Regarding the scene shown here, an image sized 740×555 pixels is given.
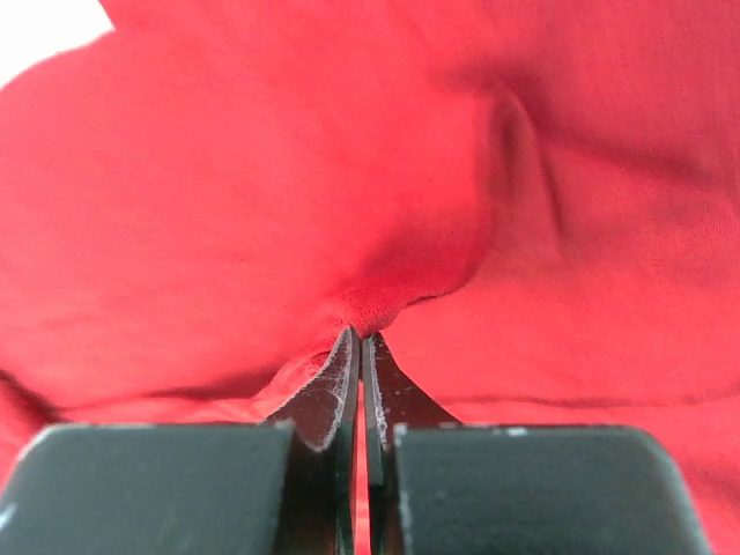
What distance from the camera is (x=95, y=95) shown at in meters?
0.208

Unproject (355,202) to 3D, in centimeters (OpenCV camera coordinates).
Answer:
(-0.5, -3.1, 18.5)

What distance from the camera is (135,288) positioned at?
0.249 m

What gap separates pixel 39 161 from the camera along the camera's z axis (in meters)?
0.237

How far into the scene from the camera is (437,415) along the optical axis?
0.081 meters

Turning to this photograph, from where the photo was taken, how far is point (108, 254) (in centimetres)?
24.6

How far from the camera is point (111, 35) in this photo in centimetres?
19.3

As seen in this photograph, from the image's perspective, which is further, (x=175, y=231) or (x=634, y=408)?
(x=175, y=231)

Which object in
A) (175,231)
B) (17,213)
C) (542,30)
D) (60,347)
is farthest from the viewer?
(60,347)

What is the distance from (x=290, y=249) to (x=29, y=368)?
0.248 m

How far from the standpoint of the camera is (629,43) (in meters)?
0.135

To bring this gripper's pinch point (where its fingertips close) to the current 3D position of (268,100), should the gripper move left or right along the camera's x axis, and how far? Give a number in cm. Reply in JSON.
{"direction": "left", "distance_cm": 3.8}

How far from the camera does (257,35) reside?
0.172 m

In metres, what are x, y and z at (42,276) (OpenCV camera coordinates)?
(-0.199, -0.001, 0.274)

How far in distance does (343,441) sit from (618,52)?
0.142 metres

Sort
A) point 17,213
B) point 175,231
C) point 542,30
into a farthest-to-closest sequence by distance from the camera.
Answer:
point 17,213
point 175,231
point 542,30

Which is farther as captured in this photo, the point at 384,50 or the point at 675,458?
the point at 675,458

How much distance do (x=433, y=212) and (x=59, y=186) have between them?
20.2 cm

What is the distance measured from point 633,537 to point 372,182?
16.0 centimetres

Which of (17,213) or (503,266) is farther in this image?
(17,213)

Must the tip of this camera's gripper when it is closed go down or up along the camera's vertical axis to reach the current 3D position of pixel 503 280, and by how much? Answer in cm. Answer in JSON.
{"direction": "up", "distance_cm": 2.0}

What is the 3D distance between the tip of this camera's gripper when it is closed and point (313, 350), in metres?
0.075

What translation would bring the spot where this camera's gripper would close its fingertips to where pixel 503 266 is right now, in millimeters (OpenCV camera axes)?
(54, -25, 25)

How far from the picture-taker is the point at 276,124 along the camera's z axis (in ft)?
0.601

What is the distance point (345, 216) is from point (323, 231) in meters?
0.013

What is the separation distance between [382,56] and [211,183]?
96 mm

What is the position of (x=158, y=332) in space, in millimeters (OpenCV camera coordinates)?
(-119, 31, 256)
